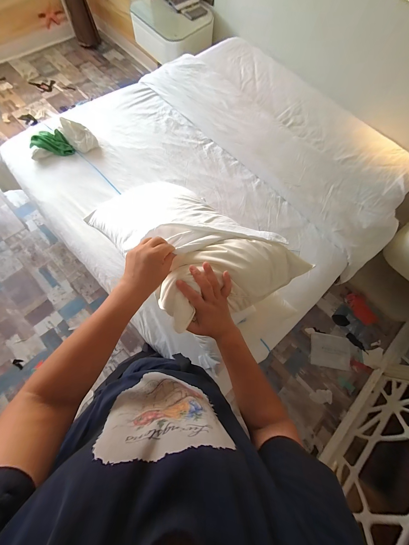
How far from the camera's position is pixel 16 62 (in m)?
1.692

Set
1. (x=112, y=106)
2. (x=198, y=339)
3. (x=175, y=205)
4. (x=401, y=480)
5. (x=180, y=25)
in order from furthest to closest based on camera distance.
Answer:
(x=180, y=25), (x=112, y=106), (x=401, y=480), (x=198, y=339), (x=175, y=205)

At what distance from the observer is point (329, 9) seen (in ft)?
4.335

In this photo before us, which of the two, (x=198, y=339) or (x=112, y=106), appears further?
(x=112, y=106)

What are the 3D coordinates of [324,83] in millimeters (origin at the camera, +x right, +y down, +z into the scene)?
(961, -1514, 1565)

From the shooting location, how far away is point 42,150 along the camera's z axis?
0.977 meters

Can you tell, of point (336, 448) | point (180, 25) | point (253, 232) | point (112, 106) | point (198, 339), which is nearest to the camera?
point (253, 232)

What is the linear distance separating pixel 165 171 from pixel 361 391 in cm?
173.4

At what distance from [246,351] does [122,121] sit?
138.0cm

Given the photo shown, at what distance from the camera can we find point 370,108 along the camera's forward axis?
56.70 inches

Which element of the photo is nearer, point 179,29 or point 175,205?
point 175,205

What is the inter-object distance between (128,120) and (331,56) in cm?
161.3

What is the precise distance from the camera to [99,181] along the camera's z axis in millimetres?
991

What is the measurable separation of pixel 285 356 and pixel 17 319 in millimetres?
1644

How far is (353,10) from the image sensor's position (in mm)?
1285

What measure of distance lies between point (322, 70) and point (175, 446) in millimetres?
2423

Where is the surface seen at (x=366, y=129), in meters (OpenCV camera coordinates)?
(0.930, -0.821, 1.120)

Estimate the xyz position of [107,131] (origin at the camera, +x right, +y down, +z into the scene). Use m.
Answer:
(-0.538, -0.779, 1.083)

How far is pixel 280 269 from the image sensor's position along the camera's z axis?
19.78 inches

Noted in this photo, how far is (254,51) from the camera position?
4.305 feet

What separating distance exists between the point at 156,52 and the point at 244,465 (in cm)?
221.7

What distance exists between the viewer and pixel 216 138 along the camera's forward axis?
1.122m

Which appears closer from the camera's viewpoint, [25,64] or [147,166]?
[147,166]
